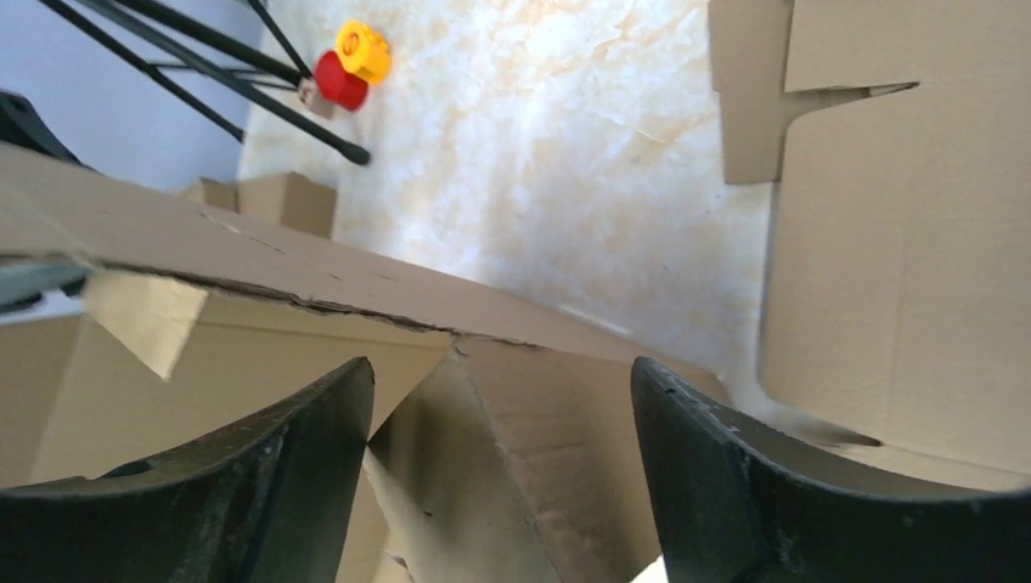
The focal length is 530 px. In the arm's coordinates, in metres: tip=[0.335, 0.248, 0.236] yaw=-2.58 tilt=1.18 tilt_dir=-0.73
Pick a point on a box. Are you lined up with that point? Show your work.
Box: pixel (896, 333)
Going straight down, the gripper lands at: (703, 395)
Gap right in the picture ~ 0.102 m
Gap up in the picture ~ 0.025 m
Picture right, in the arm's axes = (cos(yaw), sin(yaw)) = (cos(-2.58), sin(-2.58)) = (-0.846, -0.533)
Picture up, in the arm's axes = (-sin(yaw), cos(yaw)) = (0.533, -0.846)
Move = gap right * picture right + gap up * picture up = 0.102 * (-0.846, -0.533) + 0.025 * (0.533, -0.846) = (-0.073, -0.076) m
Goal = tip + move = (0.335, 0.248) + (-0.073, -0.076) = (0.262, 0.172) m
Distance to move = sqrt((-0.073)**2 + (-0.076)**2) = 0.105 m
Lined up (within 0.02 m)? 0.105 >= 0.02, so no
